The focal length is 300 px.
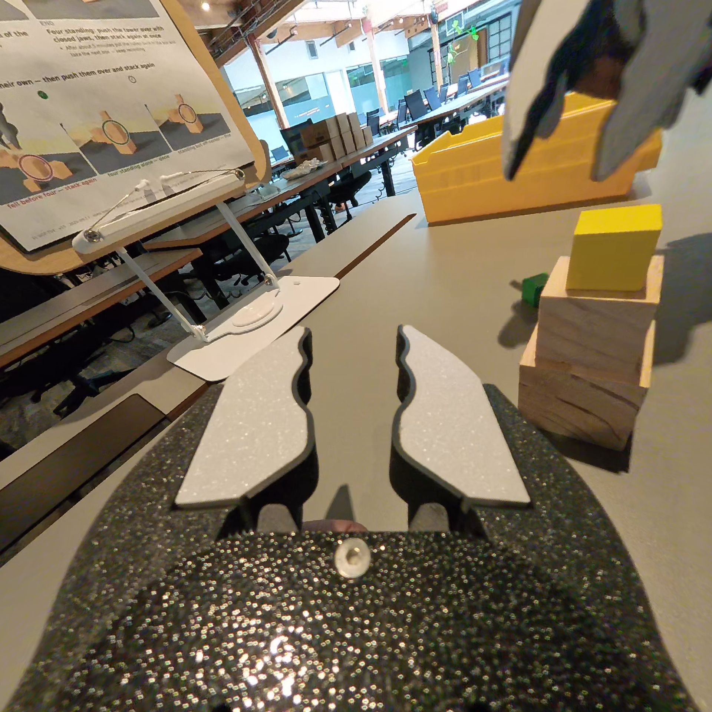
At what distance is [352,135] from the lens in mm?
2504

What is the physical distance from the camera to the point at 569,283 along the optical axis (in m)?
0.13

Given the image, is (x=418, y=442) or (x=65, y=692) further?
(x=418, y=442)

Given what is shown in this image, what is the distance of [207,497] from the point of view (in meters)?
0.06

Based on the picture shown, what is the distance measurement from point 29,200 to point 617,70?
1.546 ft

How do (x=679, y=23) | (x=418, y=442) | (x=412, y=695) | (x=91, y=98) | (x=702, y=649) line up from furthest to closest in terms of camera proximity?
(x=91, y=98), (x=679, y=23), (x=702, y=649), (x=418, y=442), (x=412, y=695)

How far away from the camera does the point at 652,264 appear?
128 mm

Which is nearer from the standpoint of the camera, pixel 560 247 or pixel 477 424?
pixel 477 424

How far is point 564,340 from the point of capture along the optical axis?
0.14 metres

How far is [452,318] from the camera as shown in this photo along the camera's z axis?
29.0 centimetres

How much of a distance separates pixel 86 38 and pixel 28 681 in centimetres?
50.2

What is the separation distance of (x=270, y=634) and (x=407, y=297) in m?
0.33

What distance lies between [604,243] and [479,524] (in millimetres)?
117

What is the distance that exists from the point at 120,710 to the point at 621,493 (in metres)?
0.19

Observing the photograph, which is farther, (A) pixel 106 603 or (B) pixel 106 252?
(B) pixel 106 252

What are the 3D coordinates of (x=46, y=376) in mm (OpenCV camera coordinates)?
(-1523, 99, 1470)

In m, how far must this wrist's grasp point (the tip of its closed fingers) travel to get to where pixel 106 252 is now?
0.34

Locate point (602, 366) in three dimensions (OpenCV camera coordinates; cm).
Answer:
(11.4, 0.5, 13.9)

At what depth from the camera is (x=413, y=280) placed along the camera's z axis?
1.228 feet

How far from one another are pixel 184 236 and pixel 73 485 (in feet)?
5.41

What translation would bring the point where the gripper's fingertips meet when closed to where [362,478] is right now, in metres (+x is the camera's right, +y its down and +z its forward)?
(0.004, 0.087, 0.045)

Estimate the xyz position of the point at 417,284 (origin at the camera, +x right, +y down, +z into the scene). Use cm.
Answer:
(7.5, -8.7, 36.4)

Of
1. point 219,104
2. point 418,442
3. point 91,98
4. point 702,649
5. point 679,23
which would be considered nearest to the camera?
point 418,442

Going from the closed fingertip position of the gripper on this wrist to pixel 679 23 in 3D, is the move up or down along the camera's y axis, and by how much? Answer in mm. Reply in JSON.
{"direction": "up", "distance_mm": 128}

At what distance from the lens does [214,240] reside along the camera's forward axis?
1597 mm

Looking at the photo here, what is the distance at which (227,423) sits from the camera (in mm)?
80

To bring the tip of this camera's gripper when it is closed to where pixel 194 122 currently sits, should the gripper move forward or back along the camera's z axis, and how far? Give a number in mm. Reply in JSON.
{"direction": "forward", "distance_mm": 224}
